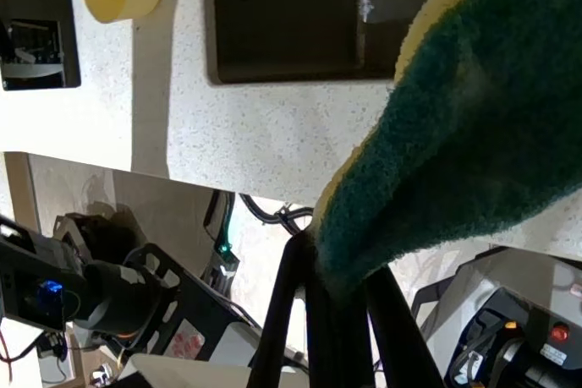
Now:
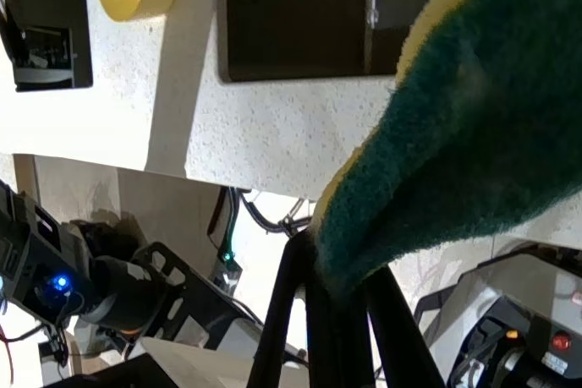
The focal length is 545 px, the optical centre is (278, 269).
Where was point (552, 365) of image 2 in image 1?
[551, 356]
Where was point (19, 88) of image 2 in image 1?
[6, 86]
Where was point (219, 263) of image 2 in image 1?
[216, 254]
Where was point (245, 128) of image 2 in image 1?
[236, 131]
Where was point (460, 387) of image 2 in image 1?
[459, 378]
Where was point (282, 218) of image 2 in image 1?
[279, 209]
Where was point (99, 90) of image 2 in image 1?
[87, 90]
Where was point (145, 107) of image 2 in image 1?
[134, 108]
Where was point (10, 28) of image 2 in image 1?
out of view
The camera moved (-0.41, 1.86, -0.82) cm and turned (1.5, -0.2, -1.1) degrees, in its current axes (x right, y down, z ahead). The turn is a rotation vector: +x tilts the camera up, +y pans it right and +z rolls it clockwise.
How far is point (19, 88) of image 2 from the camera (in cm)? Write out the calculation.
Same point in image 1: (6, 86)
Lens distortion: small
Corrected for the turn = (6, 86) rotated by (-1.5, 0.2, 1.1) degrees = (14, 97)
Parallax in y = 97 - 88 = 9 px, too small to triangulate
Depth ≈ 95.8 cm
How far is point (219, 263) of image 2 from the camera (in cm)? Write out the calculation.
Same point in image 1: (216, 254)
Lens distortion: small
Corrected for the turn = (216, 254) rotated by (-1.5, 0.2, 1.1) degrees = (218, 267)
Parallax in y = 267 - 263 = 4 px, too small to triangulate
Depth ≈ 211.5 cm
